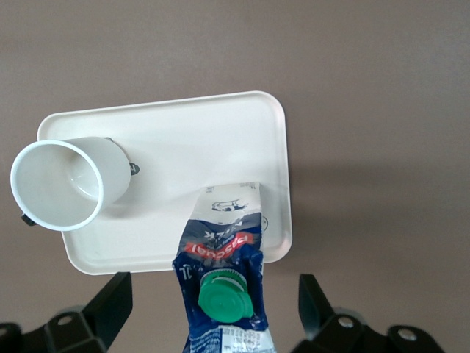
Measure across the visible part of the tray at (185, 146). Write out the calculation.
Real span ≈ 21.7 cm
Edge pixels: (159, 102), (171, 262)
Apparent span = √((171 − 159)² + (262 − 102)²) = 160 px
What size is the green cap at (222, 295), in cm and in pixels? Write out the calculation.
Real span ≈ 3.4 cm
Edge pixels: (216, 270), (230, 322)
Apparent span = √((230 − 216)² + (322 − 270)²) = 54 px
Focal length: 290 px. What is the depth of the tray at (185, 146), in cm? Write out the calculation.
Depth = focal length × real span ÷ apparent span = 290 × 21.7 ÷ 160 = 39.3 cm
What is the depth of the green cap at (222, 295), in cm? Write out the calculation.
Depth = focal length × real span ÷ apparent span = 290 × 3.4 ÷ 54 = 18.3 cm
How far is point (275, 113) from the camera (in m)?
0.344
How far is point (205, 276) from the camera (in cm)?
18.4
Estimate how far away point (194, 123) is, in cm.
35.1
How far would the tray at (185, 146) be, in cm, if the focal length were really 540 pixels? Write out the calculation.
Depth = focal length × real span ÷ apparent span = 540 × 21.7 ÷ 160 = 73.2 cm
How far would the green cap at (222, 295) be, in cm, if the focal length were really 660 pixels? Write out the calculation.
Depth = focal length × real span ÷ apparent span = 660 × 3.4 ÷ 54 = 41.6 cm
